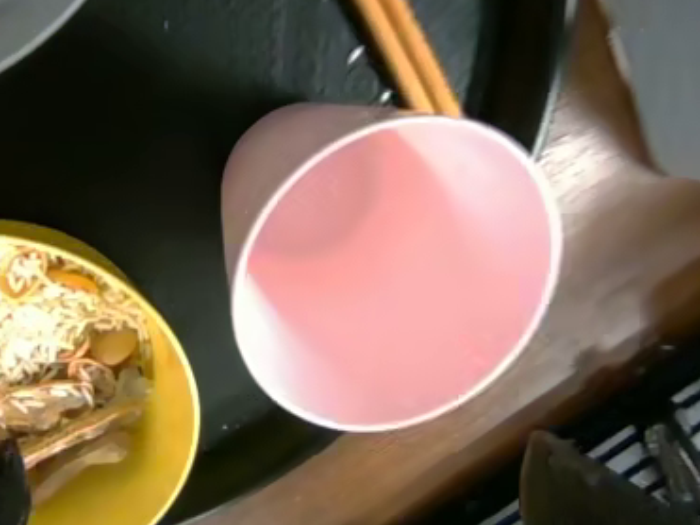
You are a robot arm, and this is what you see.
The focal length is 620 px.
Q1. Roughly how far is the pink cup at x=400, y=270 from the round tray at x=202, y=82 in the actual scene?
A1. Around 8.6 cm.

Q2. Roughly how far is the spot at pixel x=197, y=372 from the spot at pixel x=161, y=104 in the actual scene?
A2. Around 10.1 cm.

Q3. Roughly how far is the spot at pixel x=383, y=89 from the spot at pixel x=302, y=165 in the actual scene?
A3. Around 9.7 cm.

